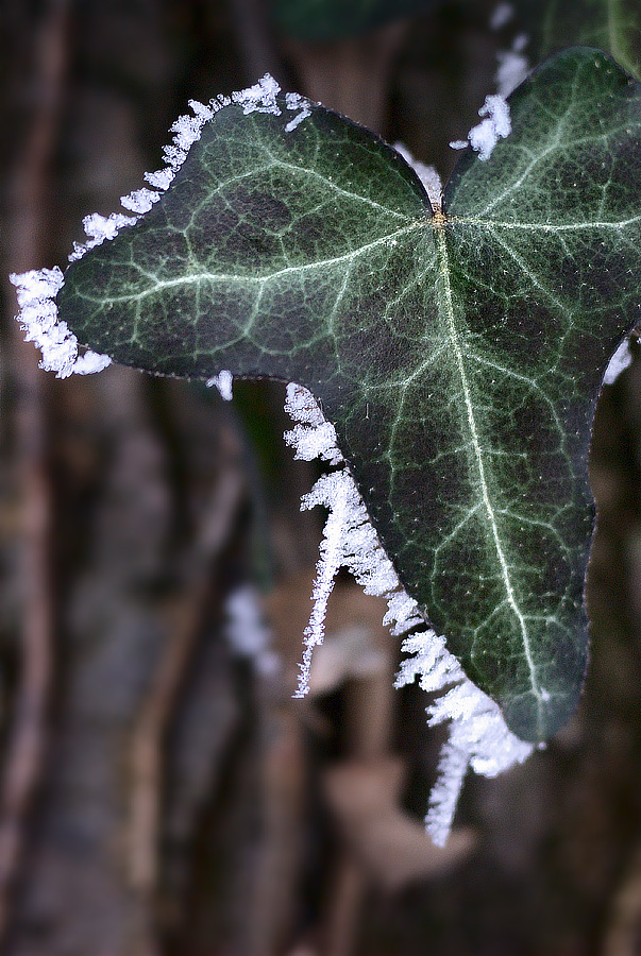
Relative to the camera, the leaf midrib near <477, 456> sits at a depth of 3.0 inches.
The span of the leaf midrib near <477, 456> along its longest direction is 1.4 inches.
